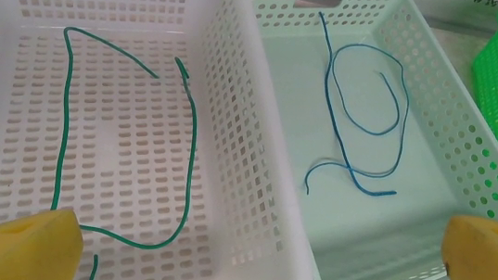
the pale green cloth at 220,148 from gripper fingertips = Not found.
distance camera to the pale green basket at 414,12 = 46.4 centimeters.
